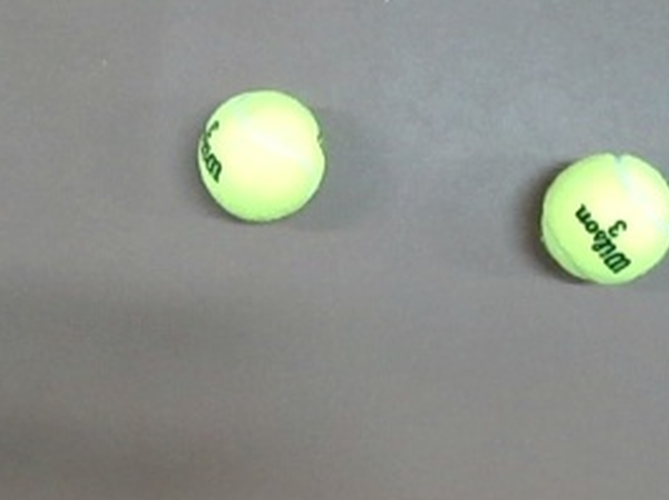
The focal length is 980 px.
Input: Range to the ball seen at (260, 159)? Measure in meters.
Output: Around 0.484 m.
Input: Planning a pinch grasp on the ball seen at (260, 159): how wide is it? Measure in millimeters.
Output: Around 63 mm.
